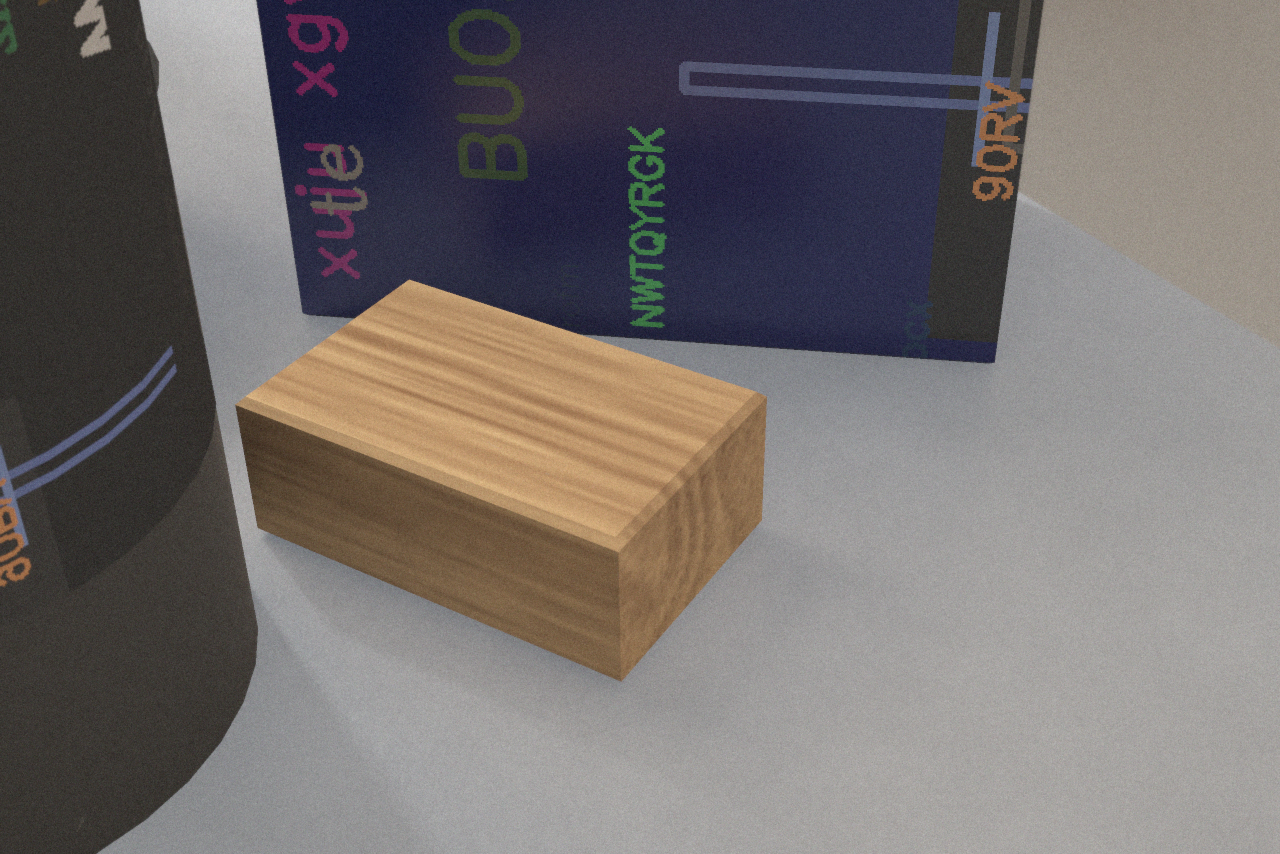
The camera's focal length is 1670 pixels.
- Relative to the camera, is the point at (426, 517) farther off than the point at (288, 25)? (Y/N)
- N.
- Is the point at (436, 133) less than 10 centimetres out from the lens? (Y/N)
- N.
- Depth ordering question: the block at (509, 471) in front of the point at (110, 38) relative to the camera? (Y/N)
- N.
